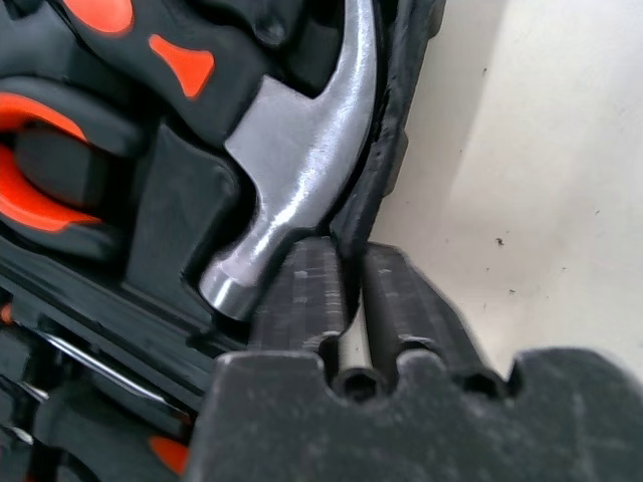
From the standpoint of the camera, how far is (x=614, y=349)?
0.112 metres

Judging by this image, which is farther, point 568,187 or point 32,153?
point 32,153

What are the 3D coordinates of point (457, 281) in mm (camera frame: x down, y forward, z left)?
(15, 125, -44)

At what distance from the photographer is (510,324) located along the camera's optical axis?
0.120 meters

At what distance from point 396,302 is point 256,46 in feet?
0.255

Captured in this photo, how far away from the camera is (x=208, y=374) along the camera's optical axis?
118 millimetres

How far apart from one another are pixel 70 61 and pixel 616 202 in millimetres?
172

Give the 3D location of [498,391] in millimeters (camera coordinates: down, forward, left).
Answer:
(23, 56, -26)

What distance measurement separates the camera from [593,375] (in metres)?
0.054

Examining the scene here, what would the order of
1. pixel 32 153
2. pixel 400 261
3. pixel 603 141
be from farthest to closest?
pixel 32 153 > pixel 603 141 > pixel 400 261

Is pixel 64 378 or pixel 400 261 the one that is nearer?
pixel 400 261

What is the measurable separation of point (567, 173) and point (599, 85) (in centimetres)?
2.5

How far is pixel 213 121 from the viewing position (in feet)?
0.363

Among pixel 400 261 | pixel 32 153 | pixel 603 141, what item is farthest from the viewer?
pixel 32 153

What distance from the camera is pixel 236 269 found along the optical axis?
114mm

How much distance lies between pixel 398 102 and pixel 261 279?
60 millimetres

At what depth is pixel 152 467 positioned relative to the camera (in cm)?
13.4

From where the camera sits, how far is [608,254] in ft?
0.365

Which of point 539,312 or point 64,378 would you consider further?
point 64,378

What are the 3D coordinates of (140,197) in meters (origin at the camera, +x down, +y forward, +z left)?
(-0.012, 0.133, 0.060)

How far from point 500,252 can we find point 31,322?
0.172 meters

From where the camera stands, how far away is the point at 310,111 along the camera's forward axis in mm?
103

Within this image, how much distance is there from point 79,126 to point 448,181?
0.118 metres
